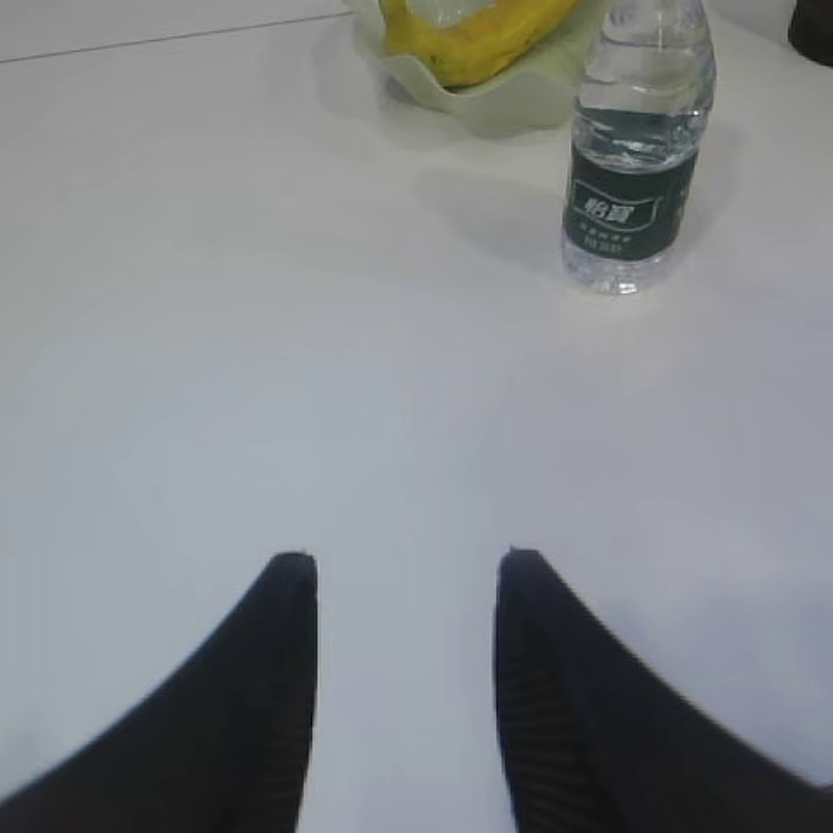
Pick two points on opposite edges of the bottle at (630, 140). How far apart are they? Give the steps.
Actual size ≈ 5.8 cm
Opposite edges: (574, 126), (696, 158)
Size in pixels = √((696 - 574)² + (158 - 126)²) = 126 px
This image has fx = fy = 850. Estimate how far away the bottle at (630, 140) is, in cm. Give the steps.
Depth = focal length · actual size / size in pixels = 850 · 5.8 / 126 = 39.1 cm
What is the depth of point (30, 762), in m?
0.33
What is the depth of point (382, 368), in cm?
43.4
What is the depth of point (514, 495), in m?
0.38
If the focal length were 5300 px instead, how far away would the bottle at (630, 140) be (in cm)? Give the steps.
Depth = focal length · actual size / size in pixels = 5300 · 5.8 / 126 = 244.0 cm
